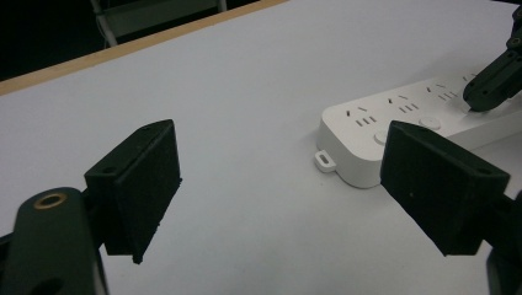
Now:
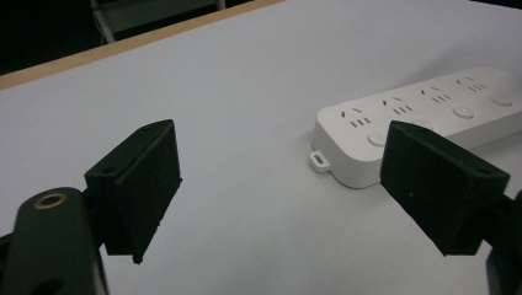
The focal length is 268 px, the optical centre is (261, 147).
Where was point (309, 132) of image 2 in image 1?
[314, 131]
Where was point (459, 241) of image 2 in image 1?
on the gripper
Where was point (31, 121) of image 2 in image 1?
[34, 124]
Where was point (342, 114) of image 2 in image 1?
[347, 113]
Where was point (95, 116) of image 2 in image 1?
[98, 118]
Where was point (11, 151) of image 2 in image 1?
[15, 155]
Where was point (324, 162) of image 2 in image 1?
[329, 162]
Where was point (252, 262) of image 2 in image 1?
[258, 264]
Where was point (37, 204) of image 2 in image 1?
on the gripper
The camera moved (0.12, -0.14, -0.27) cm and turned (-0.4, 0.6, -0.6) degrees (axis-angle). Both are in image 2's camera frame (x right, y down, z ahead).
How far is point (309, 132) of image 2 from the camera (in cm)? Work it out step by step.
Match in image 1: (314, 131)
Lens distortion: small
Without the rotation = (314, 131) rotated by (0.4, -0.6, 0.6) degrees = (311, 130)
Disparity in x = 311 - 309 = 2 px, too small to triangulate
Depth ≈ 26.2 cm
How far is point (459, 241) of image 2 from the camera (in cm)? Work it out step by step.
Match in image 1: it moves with the camera, so can't triangulate
Depth ≈ 7.4 cm
